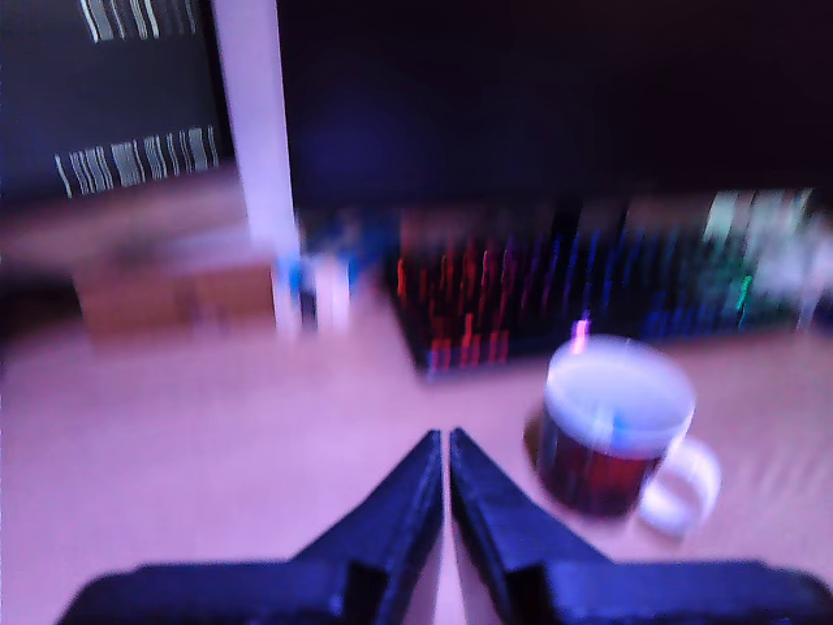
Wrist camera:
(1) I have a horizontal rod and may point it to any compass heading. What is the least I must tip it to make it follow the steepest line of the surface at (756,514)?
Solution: approx. 0°
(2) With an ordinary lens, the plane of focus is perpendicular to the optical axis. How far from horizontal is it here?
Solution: approx. 56°
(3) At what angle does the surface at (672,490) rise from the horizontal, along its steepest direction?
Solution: approx. 1°
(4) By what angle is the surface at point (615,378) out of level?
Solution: approx. 83°
